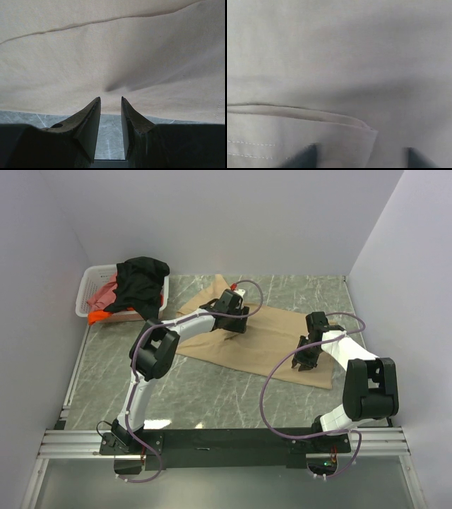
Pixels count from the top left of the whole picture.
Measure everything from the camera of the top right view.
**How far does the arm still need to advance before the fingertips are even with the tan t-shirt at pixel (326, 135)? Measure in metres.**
Looks like 0.018 m.

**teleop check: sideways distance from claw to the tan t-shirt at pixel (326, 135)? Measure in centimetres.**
2.4 cm left, approximately.

